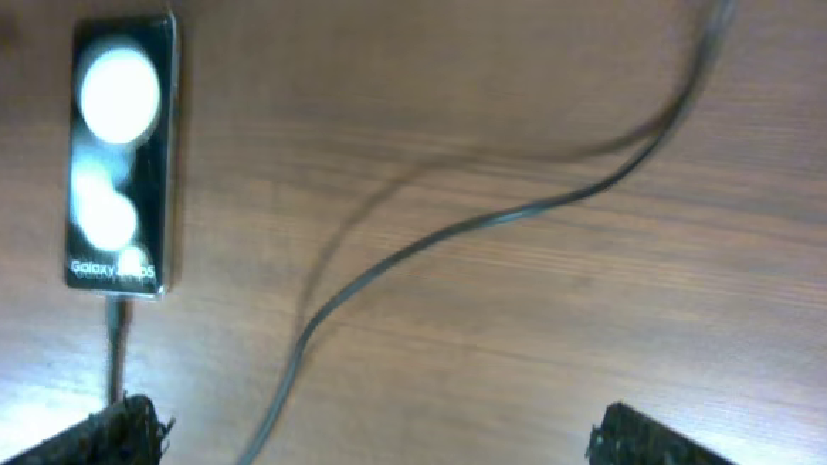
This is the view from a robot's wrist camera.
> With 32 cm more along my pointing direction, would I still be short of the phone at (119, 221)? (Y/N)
N
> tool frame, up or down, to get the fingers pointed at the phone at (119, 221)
down
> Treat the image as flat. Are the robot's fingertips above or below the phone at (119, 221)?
below
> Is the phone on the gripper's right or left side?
left
